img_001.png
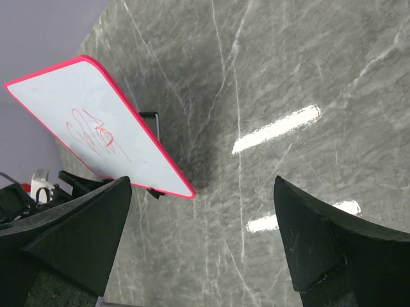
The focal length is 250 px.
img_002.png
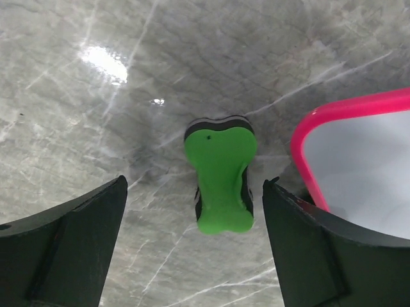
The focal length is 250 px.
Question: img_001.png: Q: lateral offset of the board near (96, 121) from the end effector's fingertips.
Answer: 17.8 centimeters to the left

